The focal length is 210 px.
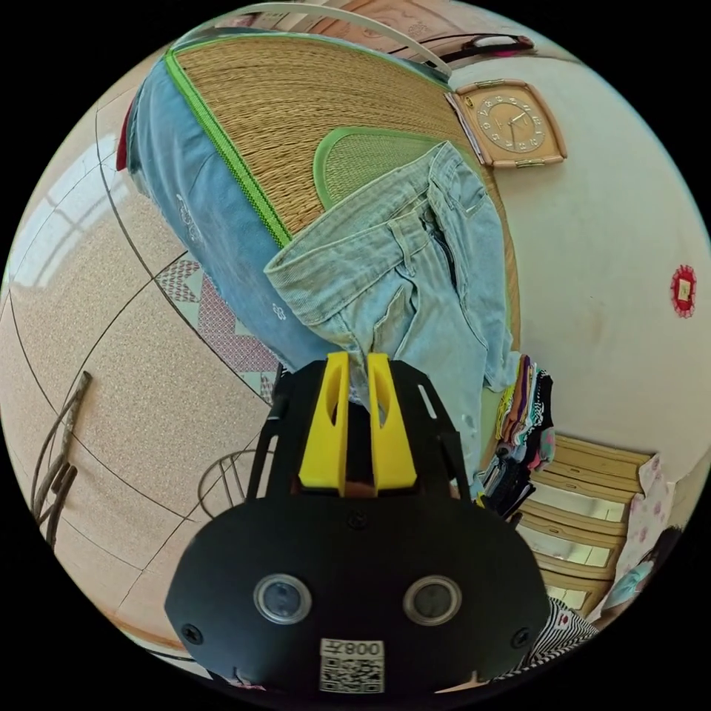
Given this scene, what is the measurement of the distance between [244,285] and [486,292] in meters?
0.499

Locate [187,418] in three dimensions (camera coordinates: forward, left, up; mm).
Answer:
(576, 617, -202)

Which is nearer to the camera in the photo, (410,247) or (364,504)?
(364,504)

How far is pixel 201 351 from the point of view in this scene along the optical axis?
0.587 m

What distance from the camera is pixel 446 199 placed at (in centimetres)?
30.6

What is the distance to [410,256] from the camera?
0.250m

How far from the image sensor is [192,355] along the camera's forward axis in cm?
56.8

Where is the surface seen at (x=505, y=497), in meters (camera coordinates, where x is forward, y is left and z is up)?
(0.977, -0.943, -0.873)

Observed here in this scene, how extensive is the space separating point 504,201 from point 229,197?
3.679 feet

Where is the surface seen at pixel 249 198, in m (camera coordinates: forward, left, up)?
(0.132, 0.096, 0.142)

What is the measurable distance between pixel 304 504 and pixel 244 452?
2.831 ft

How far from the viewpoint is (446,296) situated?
327mm

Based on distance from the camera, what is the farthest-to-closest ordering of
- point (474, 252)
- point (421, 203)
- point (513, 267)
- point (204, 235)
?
point (513, 267)
point (474, 252)
point (421, 203)
point (204, 235)

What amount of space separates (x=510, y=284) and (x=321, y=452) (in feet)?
3.559

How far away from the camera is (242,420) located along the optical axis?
0.711 meters

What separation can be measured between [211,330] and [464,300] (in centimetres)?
75.1

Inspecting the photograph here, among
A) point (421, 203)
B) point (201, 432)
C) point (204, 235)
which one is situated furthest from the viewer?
point (201, 432)

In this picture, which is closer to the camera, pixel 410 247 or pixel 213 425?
pixel 410 247

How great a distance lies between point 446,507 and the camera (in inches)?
1.91

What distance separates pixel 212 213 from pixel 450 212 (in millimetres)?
394

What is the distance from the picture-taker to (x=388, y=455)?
2.72 inches

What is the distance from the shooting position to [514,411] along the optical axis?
893 millimetres

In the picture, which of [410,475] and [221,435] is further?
[221,435]
